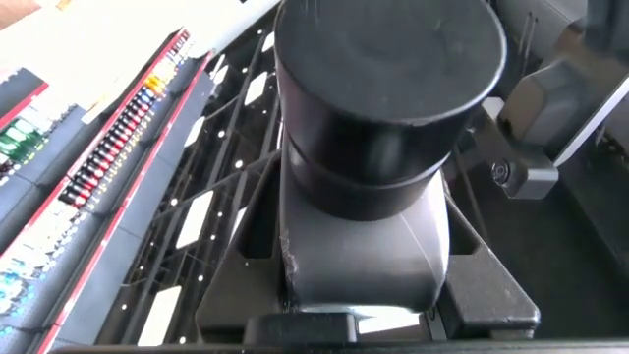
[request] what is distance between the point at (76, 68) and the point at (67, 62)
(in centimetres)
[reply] 2
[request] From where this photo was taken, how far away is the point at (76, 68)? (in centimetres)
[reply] 76
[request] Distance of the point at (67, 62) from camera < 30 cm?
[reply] no
